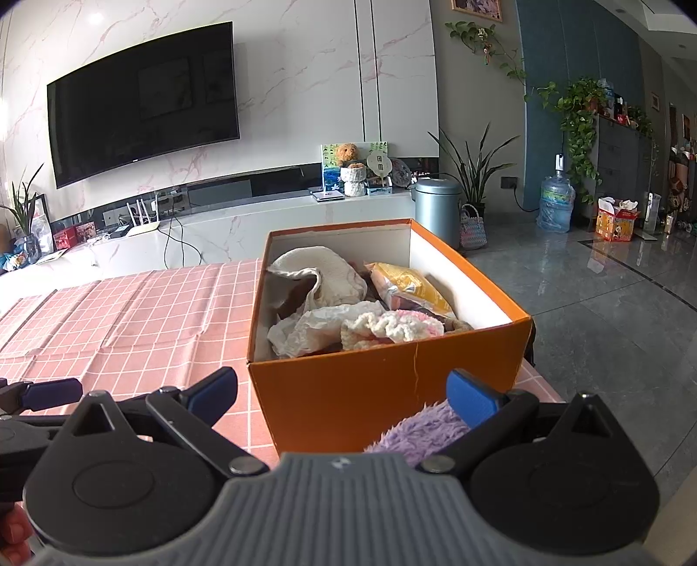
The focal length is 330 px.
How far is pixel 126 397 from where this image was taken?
0.30 m

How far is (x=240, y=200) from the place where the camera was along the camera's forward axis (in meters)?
1.67

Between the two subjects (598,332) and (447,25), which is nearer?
(598,332)

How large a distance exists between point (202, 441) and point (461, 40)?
2250 millimetres

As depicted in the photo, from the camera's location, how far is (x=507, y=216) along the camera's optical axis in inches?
82.34

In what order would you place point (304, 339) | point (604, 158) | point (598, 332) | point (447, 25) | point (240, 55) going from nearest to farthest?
point (304, 339)
point (598, 332)
point (240, 55)
point (447, 25)
point (604, 158)

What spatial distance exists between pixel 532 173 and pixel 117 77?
2674 mm

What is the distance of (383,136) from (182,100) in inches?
43.42

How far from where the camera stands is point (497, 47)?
150.2 centimetres

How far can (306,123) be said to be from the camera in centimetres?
155.6

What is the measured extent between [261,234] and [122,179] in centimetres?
91.4

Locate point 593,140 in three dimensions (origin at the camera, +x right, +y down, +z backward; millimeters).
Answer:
(1810, -1107, -1661)

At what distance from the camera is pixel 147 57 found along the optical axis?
3.558 feet

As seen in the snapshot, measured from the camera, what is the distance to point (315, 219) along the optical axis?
61.69 inches

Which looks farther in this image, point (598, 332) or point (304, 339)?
point (598, 332)

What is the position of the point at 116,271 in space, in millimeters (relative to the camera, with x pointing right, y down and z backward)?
(-1205, -112, -1411)

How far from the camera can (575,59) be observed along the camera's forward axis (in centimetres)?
153.9

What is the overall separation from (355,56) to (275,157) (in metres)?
0.72

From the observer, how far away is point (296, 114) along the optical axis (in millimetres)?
1520

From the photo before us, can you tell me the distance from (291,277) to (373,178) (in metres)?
1.49

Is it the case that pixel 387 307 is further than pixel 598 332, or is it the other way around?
pixel 598 332

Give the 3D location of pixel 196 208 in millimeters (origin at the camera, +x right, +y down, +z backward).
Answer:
(-812, -455, -1609)

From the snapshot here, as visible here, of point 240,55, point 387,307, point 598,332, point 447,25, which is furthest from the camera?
point 447,25
